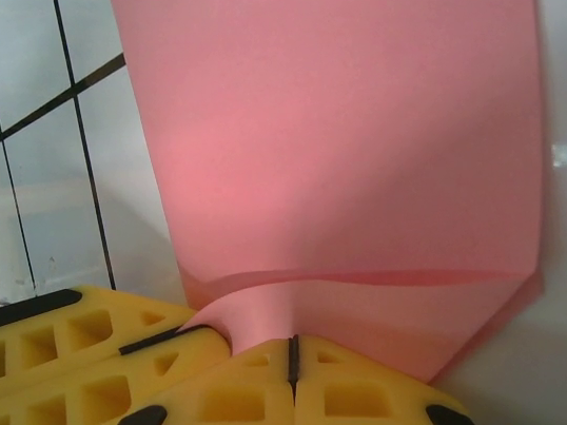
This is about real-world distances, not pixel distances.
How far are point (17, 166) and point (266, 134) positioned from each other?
17.9 centimetres

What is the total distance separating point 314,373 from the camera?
0.240 ft

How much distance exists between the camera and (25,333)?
103 millimetres

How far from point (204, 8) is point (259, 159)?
3.8 cm

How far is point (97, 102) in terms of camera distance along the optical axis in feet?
0.46

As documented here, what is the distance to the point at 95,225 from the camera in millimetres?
160

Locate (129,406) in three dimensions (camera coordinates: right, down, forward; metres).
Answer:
(-0.037, 0.046, 0.098)

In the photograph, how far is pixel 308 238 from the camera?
0.291 feet

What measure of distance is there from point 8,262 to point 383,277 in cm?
25.8

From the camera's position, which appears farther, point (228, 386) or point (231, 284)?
point (231, 284)

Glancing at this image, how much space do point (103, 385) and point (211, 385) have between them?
3.9cm

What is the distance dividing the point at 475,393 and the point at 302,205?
47 mm

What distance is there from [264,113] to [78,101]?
95 mm

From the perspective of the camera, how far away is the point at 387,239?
2.99 inches

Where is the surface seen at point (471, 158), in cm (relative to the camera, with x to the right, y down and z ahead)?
(2.9, -0.8, 6.4)

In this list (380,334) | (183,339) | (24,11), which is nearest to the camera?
(380,334)

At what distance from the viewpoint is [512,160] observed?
60 millimetres

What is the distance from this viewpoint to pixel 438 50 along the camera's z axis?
0.06 meters

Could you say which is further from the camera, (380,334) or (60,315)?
(60,315)

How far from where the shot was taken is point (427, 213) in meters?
0.07

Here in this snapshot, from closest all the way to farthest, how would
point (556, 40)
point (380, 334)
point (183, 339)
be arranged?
1. point (556, 40)
2. point (380, 334)
3. point (183, 339)

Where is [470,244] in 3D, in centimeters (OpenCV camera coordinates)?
(3.0, 0.5, 6.6)
